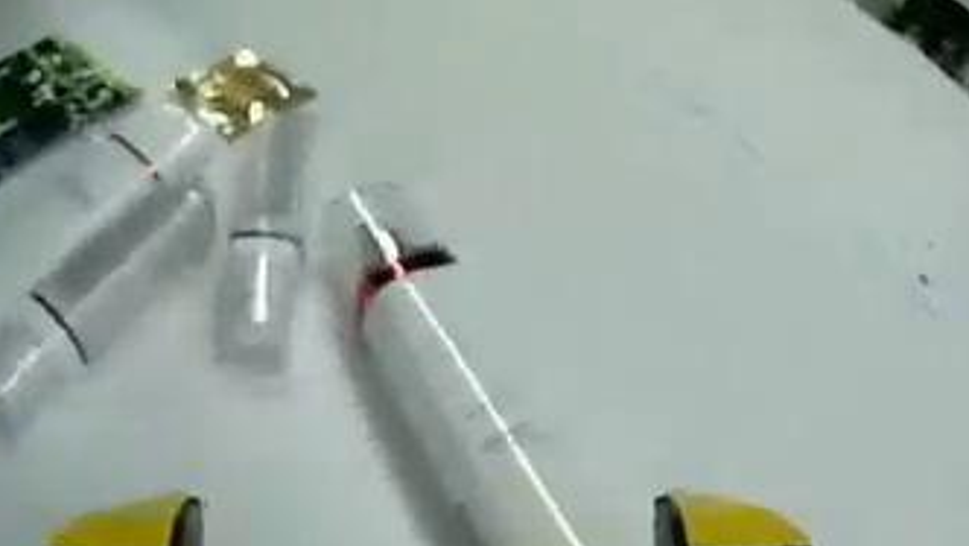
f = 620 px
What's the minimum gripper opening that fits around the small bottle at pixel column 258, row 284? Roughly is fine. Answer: roughly 28 mm
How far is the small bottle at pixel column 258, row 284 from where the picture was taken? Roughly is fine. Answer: roughly 223 mm
